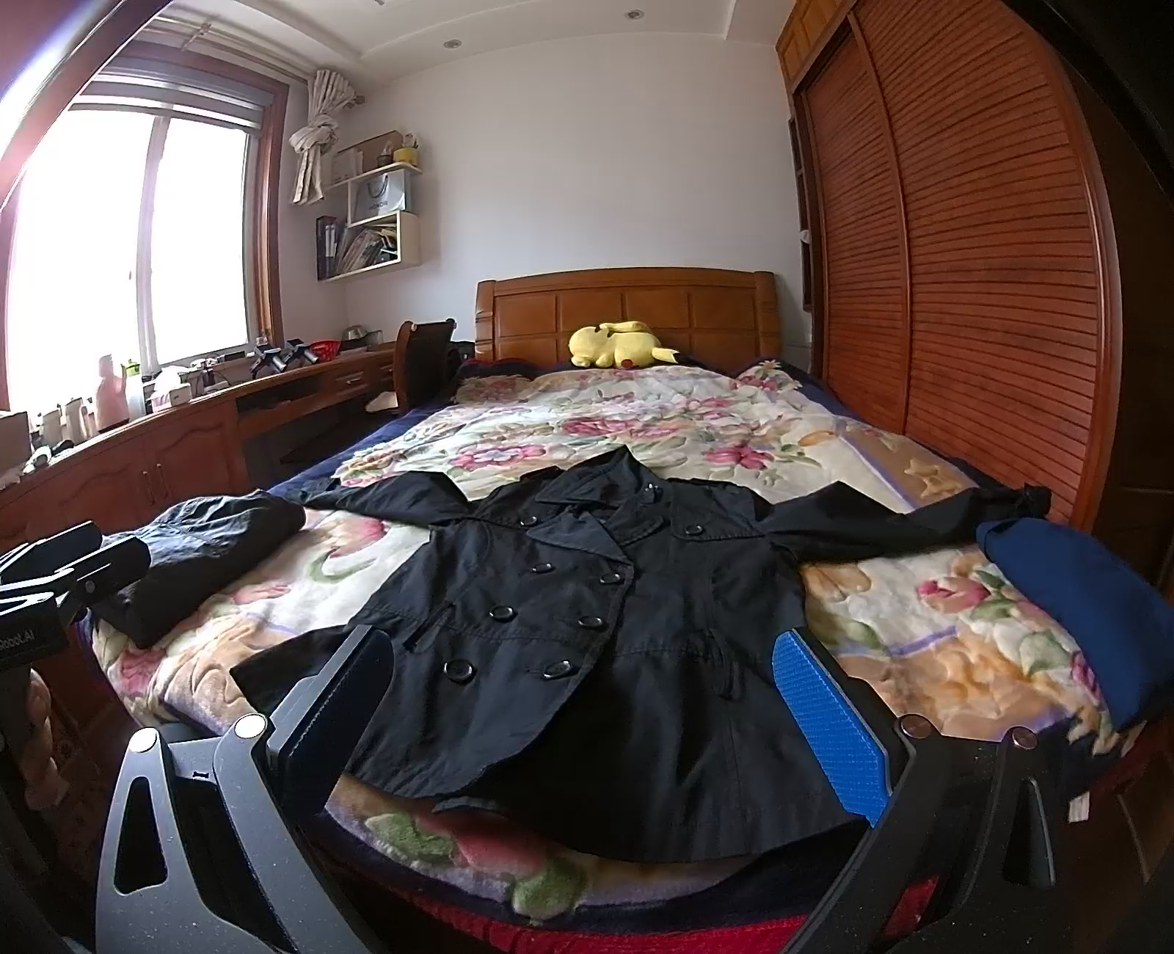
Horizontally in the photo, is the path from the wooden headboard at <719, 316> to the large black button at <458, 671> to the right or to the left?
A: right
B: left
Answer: B
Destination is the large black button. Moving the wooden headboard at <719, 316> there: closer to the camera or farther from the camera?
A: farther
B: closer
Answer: B
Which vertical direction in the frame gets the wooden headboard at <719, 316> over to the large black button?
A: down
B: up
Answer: A
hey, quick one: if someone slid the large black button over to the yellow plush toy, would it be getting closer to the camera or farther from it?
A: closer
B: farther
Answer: B
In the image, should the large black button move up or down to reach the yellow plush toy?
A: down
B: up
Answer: B
